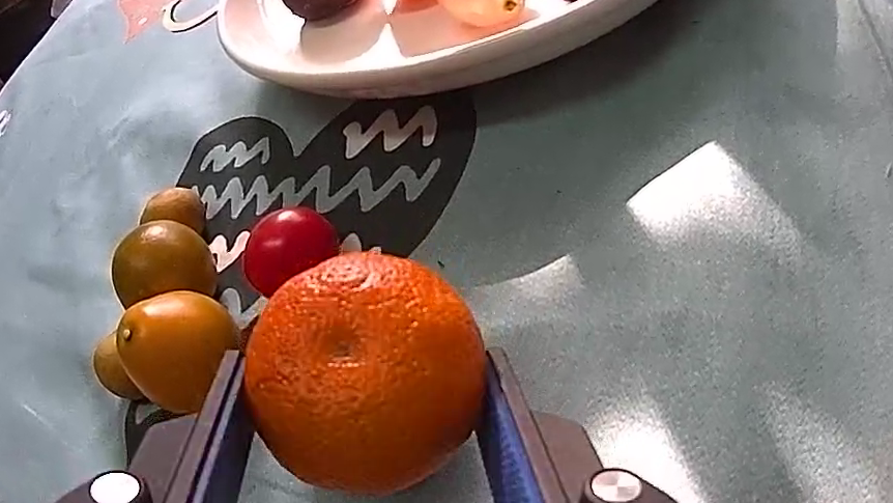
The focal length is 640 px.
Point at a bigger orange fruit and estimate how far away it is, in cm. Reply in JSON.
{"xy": [363, 355], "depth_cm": 10.0}
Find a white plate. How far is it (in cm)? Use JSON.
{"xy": [420, 32], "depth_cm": 25.0}
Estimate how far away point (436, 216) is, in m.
0.196
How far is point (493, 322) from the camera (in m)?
0.163
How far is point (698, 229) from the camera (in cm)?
14.3
